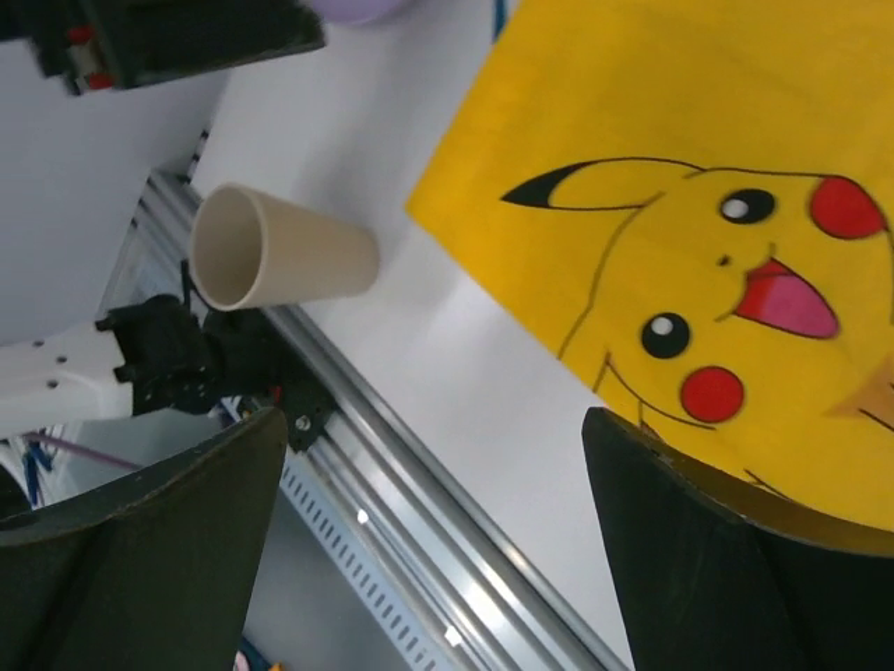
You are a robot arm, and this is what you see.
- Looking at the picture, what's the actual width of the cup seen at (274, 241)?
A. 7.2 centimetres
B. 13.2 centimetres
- A.
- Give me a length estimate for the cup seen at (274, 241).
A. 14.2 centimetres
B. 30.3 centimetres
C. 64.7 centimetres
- A.
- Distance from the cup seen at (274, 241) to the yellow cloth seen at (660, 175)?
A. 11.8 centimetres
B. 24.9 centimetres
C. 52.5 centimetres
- B.
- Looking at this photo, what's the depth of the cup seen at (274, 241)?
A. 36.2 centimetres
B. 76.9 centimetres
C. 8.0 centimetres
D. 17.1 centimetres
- A.
